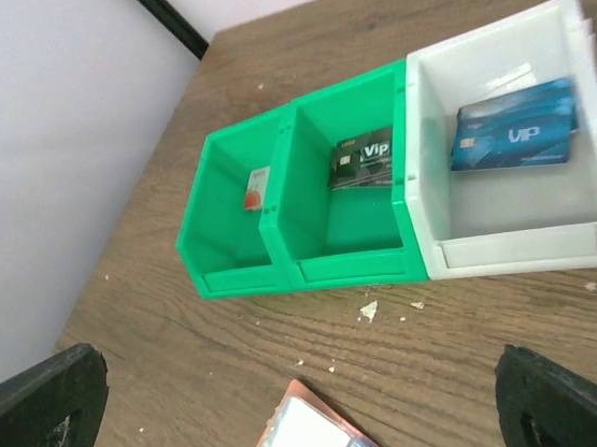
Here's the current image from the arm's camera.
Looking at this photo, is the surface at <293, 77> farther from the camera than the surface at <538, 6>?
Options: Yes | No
Yes
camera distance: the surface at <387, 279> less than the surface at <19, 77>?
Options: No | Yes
Yes
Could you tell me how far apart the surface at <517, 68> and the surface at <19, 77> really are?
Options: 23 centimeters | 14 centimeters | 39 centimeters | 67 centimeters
67 centimeters
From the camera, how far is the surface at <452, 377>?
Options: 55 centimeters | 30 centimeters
30 centimeters
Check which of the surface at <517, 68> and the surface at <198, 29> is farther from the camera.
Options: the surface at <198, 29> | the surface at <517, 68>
the surface at <198, 29>
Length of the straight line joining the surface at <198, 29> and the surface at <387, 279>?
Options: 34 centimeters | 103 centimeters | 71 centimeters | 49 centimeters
71 centimeters
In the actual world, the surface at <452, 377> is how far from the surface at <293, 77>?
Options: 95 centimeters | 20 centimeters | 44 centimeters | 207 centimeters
44 centimeters
